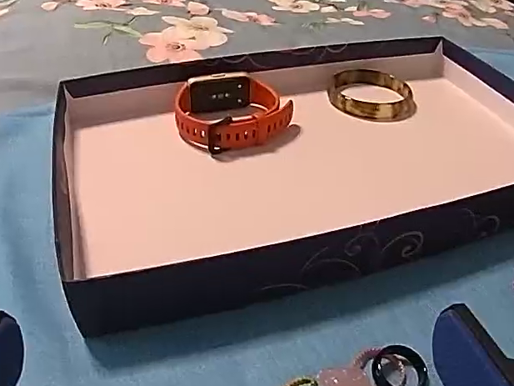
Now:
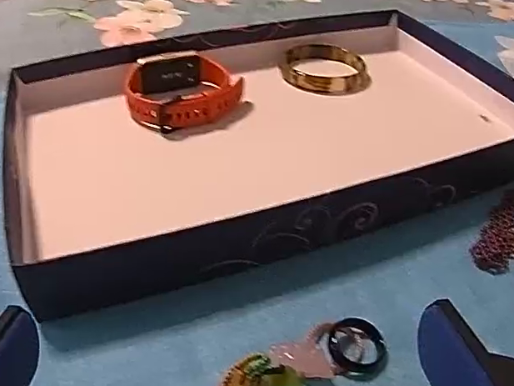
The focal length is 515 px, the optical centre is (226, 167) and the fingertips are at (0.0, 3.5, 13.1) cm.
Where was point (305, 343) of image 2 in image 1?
[351, 368]
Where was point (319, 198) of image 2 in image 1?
[369, 225]
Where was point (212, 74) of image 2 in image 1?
[261, 96]
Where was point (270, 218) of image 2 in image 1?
[320, 244]
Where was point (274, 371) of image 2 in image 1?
out of view
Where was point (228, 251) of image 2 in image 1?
[278, 275]
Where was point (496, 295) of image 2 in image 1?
out of view
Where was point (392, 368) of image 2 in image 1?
out of view
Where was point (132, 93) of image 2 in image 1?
[182, 112]
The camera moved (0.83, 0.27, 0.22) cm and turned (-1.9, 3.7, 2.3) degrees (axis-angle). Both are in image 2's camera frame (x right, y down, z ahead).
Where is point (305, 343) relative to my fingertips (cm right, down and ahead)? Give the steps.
Same point in image 1: (351, 368)
Lens distortion: too large to triangulate
Estimated depth ≈ 17.1 cm
Right of the camera ≈ 2.8 cm
Down from the camera ≈ 6.1 cm
Offset = (right, down, depth) − fingertips = (2.8, 6.1, 17.1) − (0.0, 3.5, 13.1) = (2.8, 2.6, 4.0) cm
If I closed now, would that point be between the fingertips? no
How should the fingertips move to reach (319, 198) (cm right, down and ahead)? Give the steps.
Same point in image 1: (369, 225)
Lens distortion: too large to triangulate
Estimated depth ≈ 20.0 cm
Right of the camera = (x − centre x) × depth / focal length = (319 − 226) × 20.0 / 515 = 3.6 cm
Down from the camera = (y − centre y) × depth / focal length = (198 − 167) × 20.0 / 515 = 1.2 cm
Offset = (right, down, depth) − fingertips = (3.6, 1.2, 20.0) − (0.0, 3.5, 13.1) = (3.6, -2.3, 6.9) cm
If I closed now, would that point be between the fingertips? no
